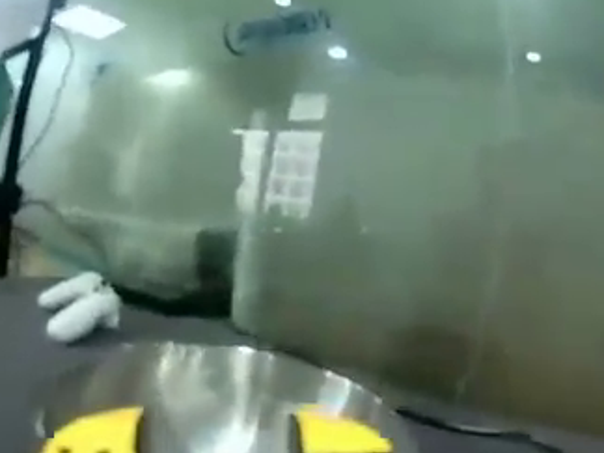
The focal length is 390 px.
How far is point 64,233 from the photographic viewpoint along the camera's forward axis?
1024 millimetres

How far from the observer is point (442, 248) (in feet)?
1.610

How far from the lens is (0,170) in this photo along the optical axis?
68.4 cm

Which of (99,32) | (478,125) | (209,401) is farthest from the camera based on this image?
(99,32)

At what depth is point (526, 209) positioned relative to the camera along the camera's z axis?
0.430m

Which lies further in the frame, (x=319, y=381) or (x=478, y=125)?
(x=478, y=125)

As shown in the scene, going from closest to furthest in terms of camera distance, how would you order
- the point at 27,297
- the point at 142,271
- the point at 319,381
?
the point at 319,381 < the point at 27,297 < the point at 142,271

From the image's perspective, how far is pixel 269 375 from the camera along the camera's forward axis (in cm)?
26.7

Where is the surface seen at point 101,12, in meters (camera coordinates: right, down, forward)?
(-0.598, -0.696, 0.990)

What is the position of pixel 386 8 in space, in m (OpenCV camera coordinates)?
(0.147, -0.334, 0.534)

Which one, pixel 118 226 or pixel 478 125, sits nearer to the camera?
pixel 478 125

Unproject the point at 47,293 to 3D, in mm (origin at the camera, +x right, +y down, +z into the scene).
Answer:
(-370, 100, 482)

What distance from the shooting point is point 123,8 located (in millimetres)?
921

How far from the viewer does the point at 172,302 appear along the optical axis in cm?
63.1

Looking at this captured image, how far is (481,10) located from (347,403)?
0.521 meters

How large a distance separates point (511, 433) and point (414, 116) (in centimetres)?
42.2

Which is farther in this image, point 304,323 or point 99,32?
point 99,32

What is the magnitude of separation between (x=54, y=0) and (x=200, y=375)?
0.587 meters

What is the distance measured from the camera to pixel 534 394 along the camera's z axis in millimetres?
402

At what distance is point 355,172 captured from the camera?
0.566 m

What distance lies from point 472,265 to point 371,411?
0.988ft

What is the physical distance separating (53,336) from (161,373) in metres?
0.257

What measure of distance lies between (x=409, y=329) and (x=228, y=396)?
328 mm
